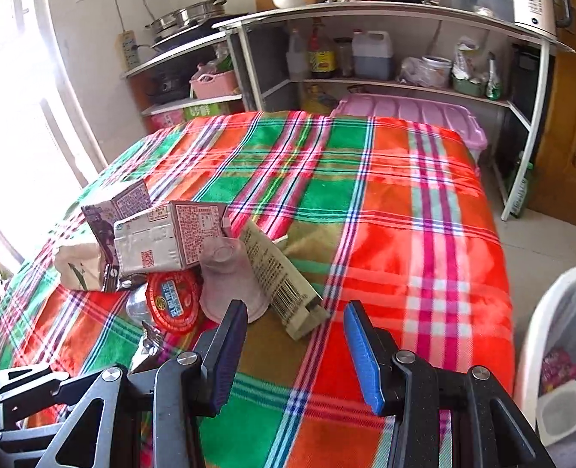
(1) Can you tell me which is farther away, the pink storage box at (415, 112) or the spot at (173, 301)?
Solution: The pink storage box.
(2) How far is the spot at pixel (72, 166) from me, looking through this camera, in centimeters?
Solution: About 96.7 centimeters.
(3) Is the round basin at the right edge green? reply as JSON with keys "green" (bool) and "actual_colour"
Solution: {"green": false, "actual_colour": "white"}
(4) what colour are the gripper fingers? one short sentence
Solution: The gripper fingers are black.
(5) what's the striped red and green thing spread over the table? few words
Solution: a tablecloth
